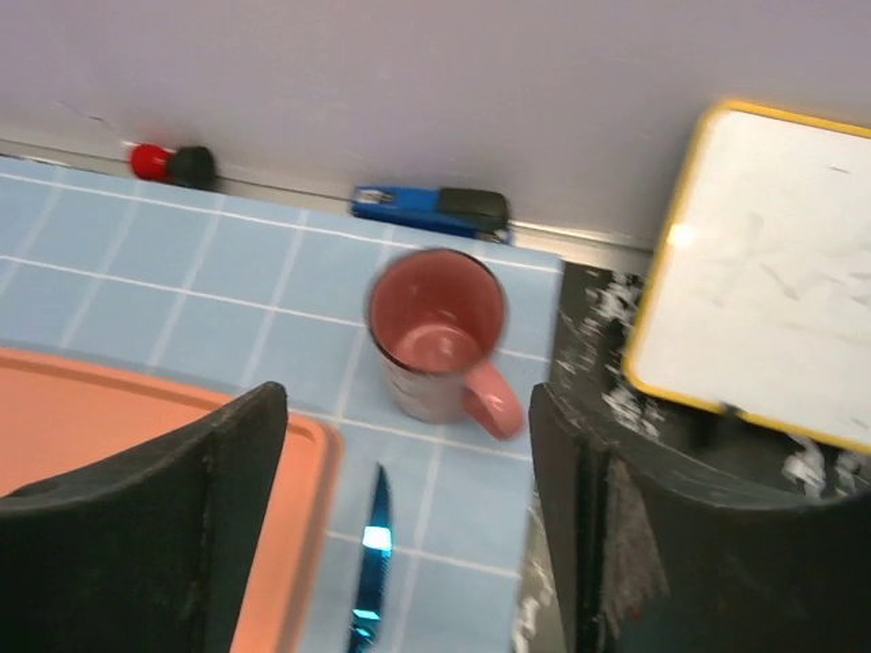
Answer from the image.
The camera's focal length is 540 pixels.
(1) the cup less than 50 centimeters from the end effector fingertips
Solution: yes
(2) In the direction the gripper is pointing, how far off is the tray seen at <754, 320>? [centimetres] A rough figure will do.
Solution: 16 centimeters or so.
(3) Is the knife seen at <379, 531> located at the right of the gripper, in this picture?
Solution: no
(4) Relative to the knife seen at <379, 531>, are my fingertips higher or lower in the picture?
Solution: In the picture, the fingertips appear higher than the knife seen at <379, 531>.
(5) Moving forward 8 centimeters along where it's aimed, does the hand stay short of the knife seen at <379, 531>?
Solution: no
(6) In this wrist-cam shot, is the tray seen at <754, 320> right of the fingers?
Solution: yes
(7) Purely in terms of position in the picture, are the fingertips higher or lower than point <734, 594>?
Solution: The fingertips are higher in the picture.
